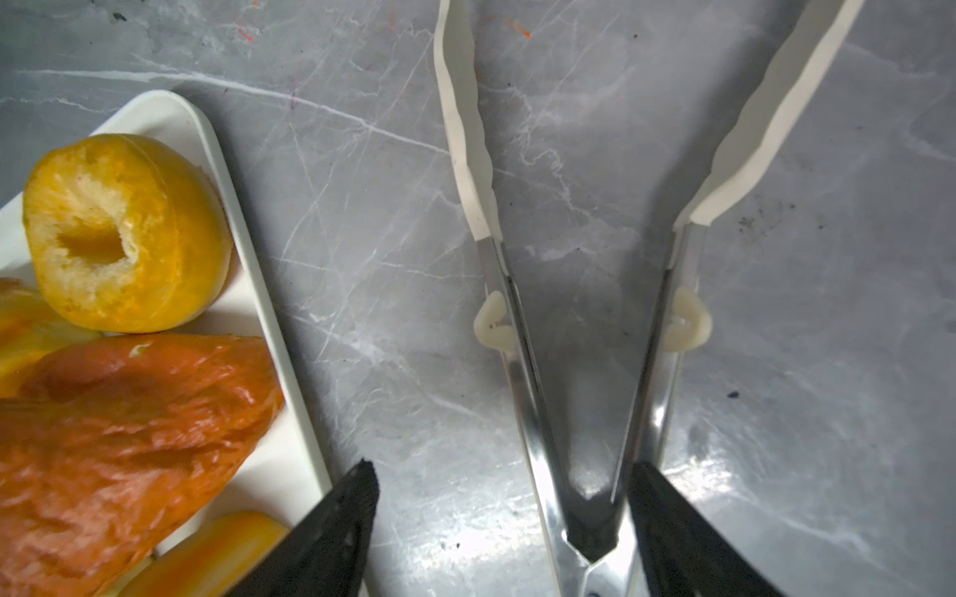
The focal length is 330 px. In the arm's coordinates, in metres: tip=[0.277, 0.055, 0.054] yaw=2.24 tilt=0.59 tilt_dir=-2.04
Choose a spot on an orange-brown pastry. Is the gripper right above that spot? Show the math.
Orange-brown pastry: pixel (134, 421)
Where the gripper would land: (518, 440)
Error right in the image ~ -0.138 m
Error up in the image ~ 0.007 m
Image right, in the arm's axes = (cos(yaw), sin(yaw)) = (cos(2.24), sin(2.24)) = (-0.620, 0.784)
Image up, in the arm's axes = (-sin(yaw), cos(yaw)) = (-0.784, -0.620)
Move = error right * image right + error up * image up = -0.138 * (-0.620, 0.784) + 0.007 * (-0.784, -0.620) = (0.080, -0.113) m
New position = tip + move = (0.277, 0.055) + (0.080, -0.113) = (0.357, -0.058) m
Distance to move = sqrt(0.080**2 + (-0.113)**2) = 0.138 m
Lined up (within 0.02 m)? 0.138 >= 0.02, so no
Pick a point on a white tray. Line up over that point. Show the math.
White tray: pixel (280, 483)
Where the gripper would land: (518, 440)
Error right in the image ~ -0.119 m
Error up in the image ~ -0.032 m
Image right, in the arm's axes = (cos(yaw), sin(yaw)) = (cos(2.24), sin(2.24)) = (-0.620, 0.784)
Image up, in the arm's axes = (-sin(yaw), cos(yaw)) = (-0.784, -0.620)
Move = error right * image right + error up * image up = -0.119 * (-0.620, 0.784) + (-0.032) * (-0.784, -0.620) = (0.099, -0.073) m
New position = tip + move = (0.277, 0.055) + (0.099, -0.073) = (0.376, -0.018) m
Distance to move = sqrt(0.099**2 + (-0.073)**2) = 0.123 m
Lined up to begin with (within 0.02 m)? 0.123 >= 0.02, so no
